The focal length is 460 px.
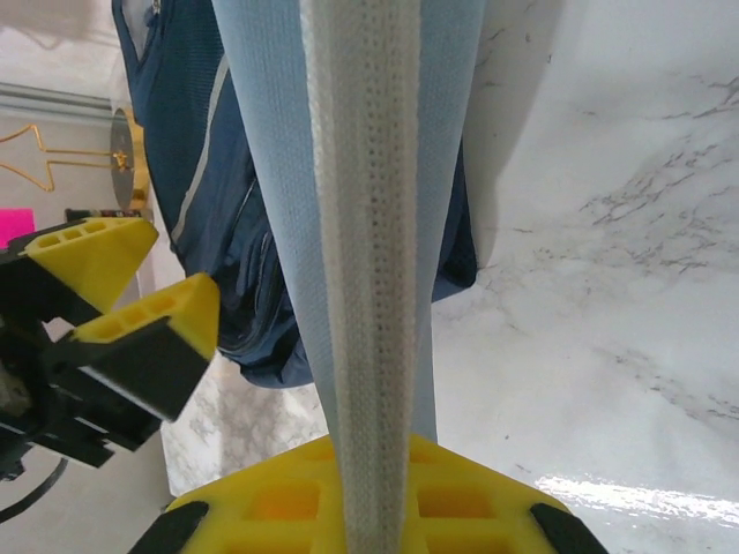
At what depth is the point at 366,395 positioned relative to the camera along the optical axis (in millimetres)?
58

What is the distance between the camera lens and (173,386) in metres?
0.206

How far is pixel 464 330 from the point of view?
0.237m

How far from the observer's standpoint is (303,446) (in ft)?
0.270

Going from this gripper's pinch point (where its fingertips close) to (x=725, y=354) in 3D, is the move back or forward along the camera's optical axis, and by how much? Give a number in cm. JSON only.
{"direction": "forward", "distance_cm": 5.9}

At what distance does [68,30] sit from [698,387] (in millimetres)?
855

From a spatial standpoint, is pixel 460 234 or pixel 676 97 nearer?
pixel 676 97

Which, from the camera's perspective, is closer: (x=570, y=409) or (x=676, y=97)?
(x=676, y=97)

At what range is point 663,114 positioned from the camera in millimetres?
160

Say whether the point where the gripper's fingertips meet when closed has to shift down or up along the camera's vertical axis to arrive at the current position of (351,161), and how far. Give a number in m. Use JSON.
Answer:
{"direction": "up", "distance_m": 0.049}

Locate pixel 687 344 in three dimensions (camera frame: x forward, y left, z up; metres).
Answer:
(0.160, -0.113, -0.023)

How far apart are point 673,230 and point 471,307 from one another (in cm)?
9.6

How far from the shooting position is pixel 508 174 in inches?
8.25

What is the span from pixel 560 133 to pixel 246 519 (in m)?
0.186

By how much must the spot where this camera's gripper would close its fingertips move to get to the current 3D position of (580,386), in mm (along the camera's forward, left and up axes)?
(99, -89, -9)

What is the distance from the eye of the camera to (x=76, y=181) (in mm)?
799

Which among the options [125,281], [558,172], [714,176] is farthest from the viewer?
[125,281]

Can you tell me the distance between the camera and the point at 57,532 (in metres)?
0.679

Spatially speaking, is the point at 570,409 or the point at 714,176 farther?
the point at 570,409

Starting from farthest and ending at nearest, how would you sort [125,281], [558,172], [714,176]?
[125,281], [558,172], [714,176]

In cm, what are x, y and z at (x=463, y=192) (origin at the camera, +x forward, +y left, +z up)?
(22.3, -4.6, 4.4)

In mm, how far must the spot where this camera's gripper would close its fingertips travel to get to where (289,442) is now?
328

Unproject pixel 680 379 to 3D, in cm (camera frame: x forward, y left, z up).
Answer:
(16.3, -11.3, -3.6)

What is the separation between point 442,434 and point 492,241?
0.113 m

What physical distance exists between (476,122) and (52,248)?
0.229m

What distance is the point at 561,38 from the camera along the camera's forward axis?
0.606ft

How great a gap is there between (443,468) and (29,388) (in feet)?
0.660
